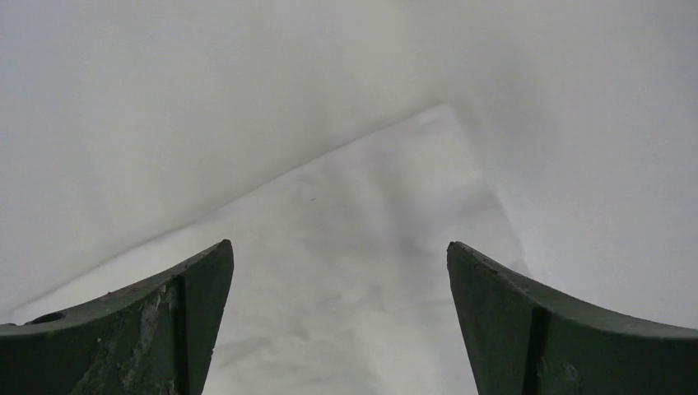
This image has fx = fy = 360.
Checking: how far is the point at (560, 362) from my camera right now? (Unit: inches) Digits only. 2.8
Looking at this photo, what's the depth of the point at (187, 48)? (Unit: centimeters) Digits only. 26.7
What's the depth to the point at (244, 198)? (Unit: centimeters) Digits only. 25.9
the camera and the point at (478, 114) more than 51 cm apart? no
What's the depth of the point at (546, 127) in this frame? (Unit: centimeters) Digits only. 22.7
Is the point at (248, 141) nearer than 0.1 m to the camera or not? no
